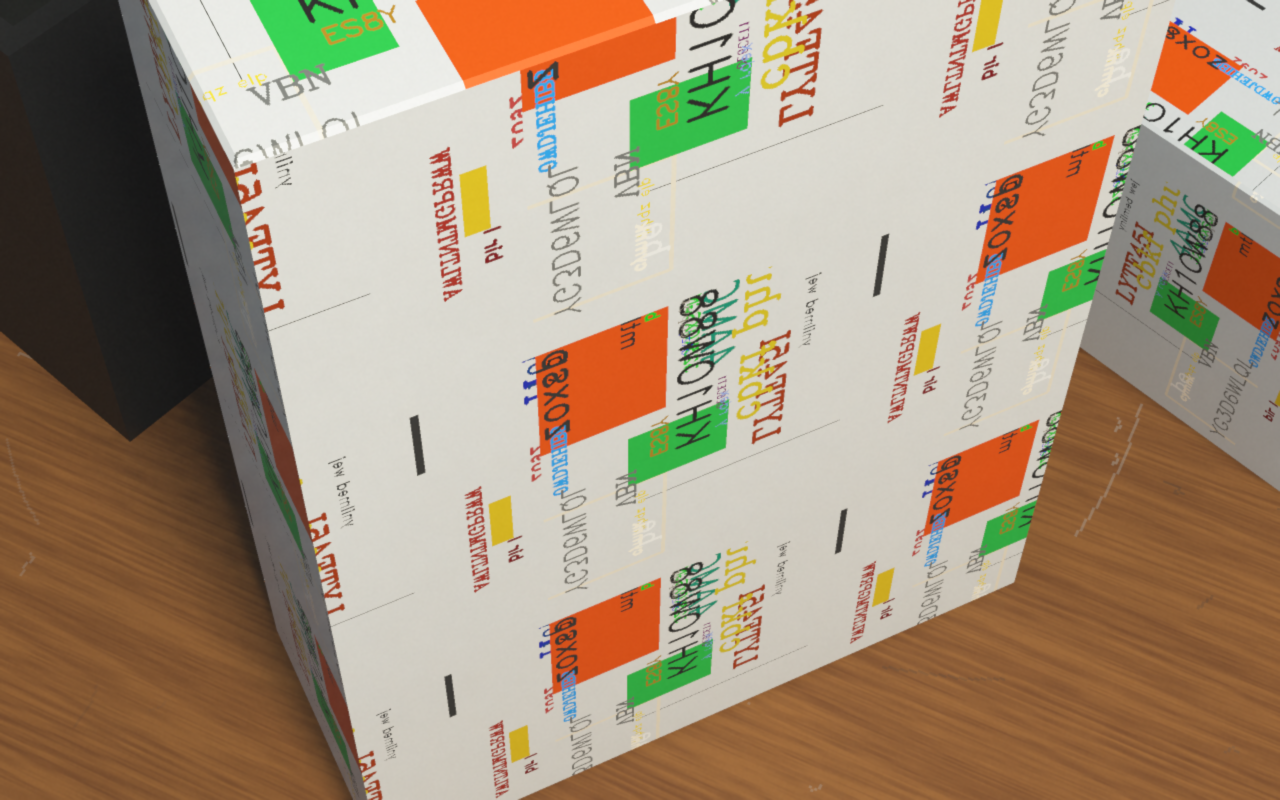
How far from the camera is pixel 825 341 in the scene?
14.34 inches

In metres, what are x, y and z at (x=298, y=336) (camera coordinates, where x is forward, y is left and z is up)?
(0.302, 0.046, 0.008)

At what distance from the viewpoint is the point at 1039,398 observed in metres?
0.414

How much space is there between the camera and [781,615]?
17.10 inches

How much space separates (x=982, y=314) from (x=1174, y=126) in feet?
0.298

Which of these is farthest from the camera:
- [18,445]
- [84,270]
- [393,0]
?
[18,445]

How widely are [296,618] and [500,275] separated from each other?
12.5 centimetres

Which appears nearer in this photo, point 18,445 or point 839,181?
point 839,181

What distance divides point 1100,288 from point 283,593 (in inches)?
7.50

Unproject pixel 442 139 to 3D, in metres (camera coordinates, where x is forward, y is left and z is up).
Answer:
(0.284, 0.025, 0.033)

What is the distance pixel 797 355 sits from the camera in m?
0.364

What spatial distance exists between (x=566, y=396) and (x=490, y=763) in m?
0.110

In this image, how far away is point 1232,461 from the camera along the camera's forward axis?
0.492 m

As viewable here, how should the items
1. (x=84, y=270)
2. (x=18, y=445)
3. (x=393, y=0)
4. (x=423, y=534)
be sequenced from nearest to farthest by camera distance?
(x=393, y=0), (x=423, y=534), (x=84, y=270), (x=18, y=445)

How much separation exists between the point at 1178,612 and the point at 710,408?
0.153 meters

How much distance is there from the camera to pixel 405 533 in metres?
0.351

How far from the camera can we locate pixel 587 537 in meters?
0.378

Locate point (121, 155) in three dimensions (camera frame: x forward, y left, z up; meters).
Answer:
(0.435, 0.100, 0.047)

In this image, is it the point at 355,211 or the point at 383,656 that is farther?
the point at 383,656

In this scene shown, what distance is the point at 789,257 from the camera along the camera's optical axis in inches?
13.42

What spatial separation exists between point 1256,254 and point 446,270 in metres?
0.205

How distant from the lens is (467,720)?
0.408 metres
